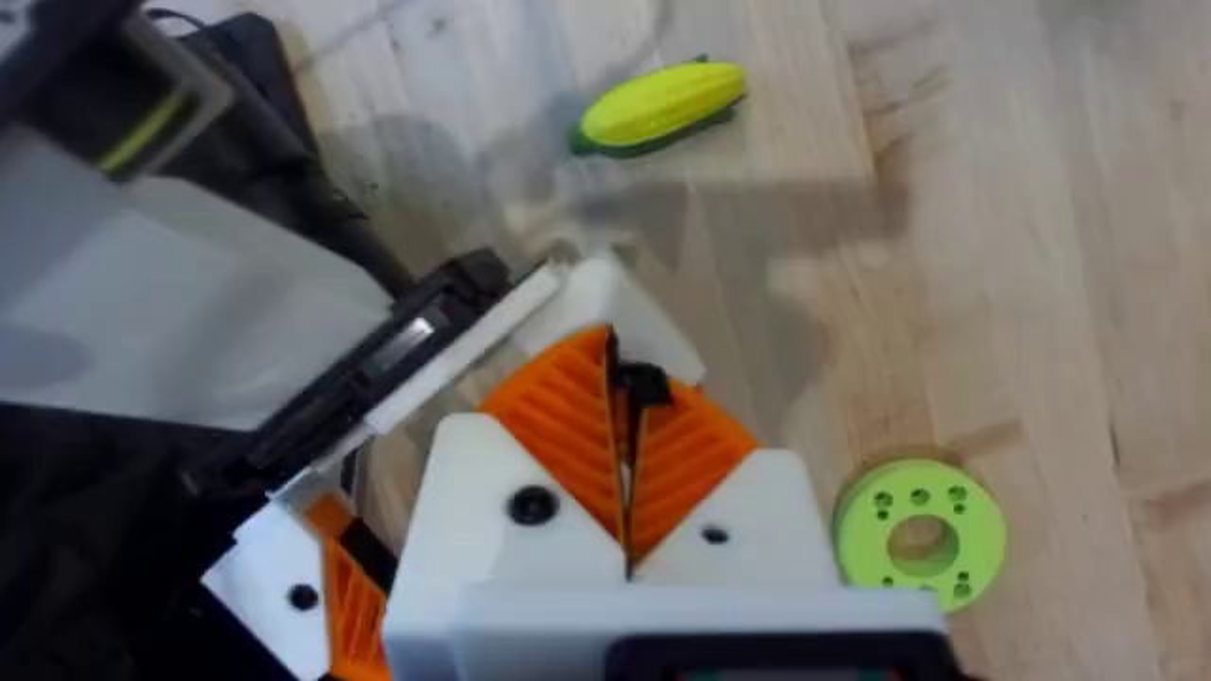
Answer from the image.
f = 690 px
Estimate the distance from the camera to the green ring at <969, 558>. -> 377 mm.
